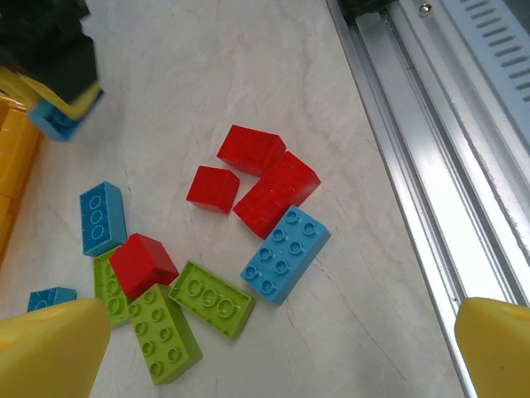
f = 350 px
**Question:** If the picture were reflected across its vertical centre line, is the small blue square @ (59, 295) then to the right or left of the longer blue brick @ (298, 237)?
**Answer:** right

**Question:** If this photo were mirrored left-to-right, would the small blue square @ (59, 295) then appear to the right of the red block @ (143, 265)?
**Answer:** yes

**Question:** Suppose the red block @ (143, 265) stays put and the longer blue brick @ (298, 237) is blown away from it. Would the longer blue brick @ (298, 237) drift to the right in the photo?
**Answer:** yes

